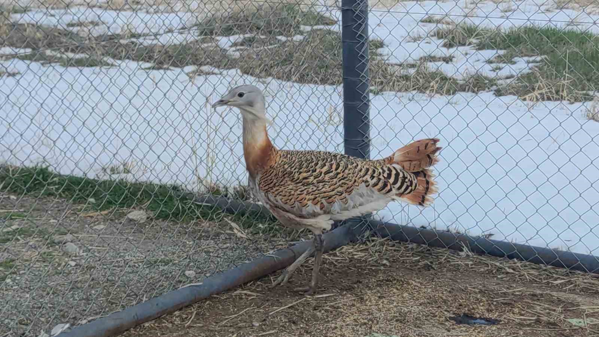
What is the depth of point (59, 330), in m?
3.262
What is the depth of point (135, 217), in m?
4.941
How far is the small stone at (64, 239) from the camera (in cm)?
452.3
